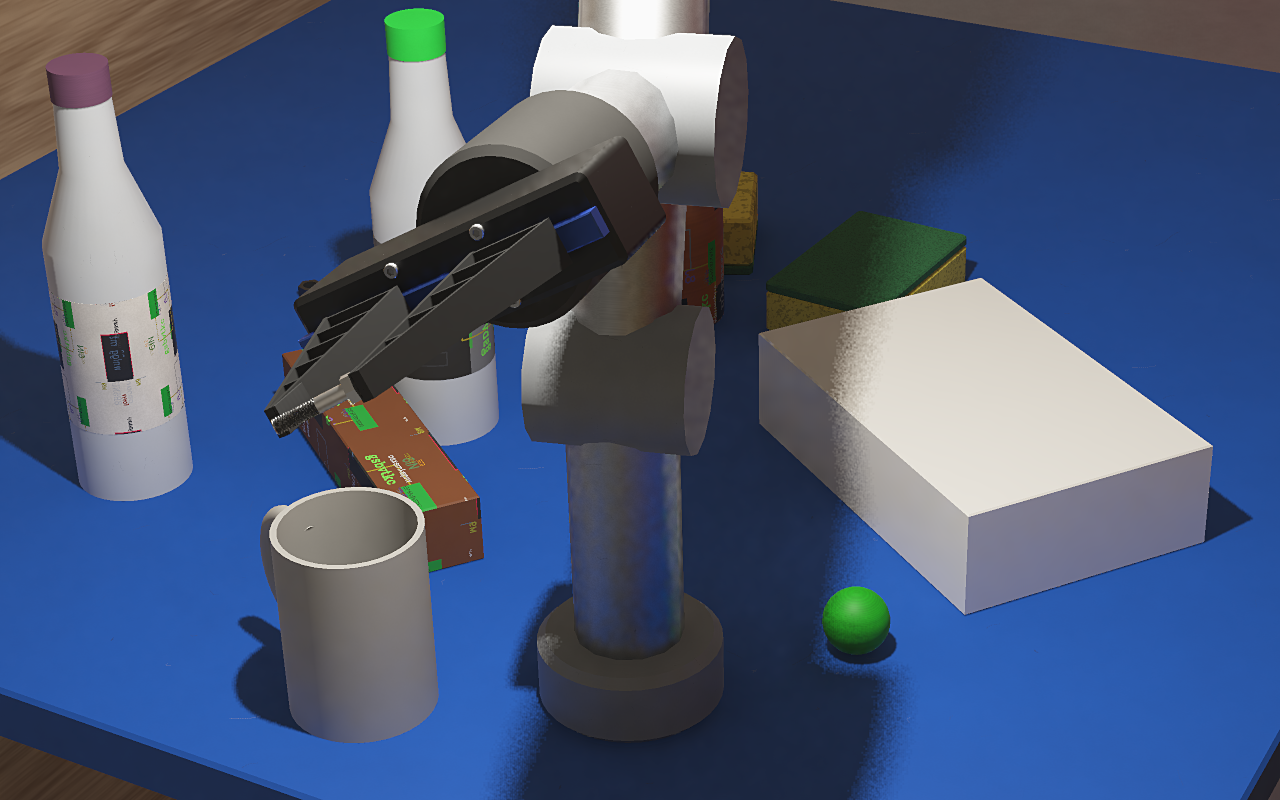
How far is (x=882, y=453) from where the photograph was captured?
1245 mm

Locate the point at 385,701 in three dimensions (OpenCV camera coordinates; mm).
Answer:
(-113, 134, 1124)

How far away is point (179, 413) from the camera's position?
4.335ft

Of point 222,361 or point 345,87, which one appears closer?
point 222,361

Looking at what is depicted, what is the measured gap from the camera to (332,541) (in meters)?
1.154

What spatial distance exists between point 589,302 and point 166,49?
0.851 m

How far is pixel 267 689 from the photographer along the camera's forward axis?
117.0 centimetres

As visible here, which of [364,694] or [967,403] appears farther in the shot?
[967,403]

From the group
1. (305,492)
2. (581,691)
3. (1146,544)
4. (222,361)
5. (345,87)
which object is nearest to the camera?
(581,691)

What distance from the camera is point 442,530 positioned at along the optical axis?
1.244 meters

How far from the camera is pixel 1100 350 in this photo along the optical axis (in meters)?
1.436

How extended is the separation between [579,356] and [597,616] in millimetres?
130

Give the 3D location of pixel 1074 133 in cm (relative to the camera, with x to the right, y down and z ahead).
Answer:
(29.3, -17.9, 170.7)

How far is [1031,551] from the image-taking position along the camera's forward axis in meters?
1.206

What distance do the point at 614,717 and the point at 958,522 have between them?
0.195 m

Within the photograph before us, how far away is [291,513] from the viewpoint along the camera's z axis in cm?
113.2

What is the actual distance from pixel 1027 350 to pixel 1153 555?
0.136m

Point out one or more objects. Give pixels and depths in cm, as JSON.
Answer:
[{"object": "box", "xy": [982, 443], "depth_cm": 123.6}, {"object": "sponge", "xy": [864, 268], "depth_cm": 146.4}]
